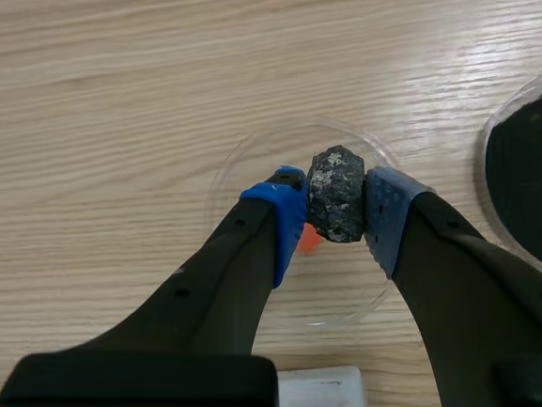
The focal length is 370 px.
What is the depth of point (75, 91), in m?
0.194
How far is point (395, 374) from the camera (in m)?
0.153
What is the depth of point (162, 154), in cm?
18.2
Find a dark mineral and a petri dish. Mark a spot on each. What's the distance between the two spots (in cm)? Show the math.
Dark mineral: pixel (336, 171), depth ≈ 13.8 cm
Petri dish: pixel (334, 284), depth ≈ 16.2 cm
Offset in the image plane ≈ 4.8 cm
Depth offset = 16.2 − 13.8 = 2.4 cm
Distance = √(offset in the image plane² + depth offset²) = √(4.8² + 2.4²) = 5.4 cm
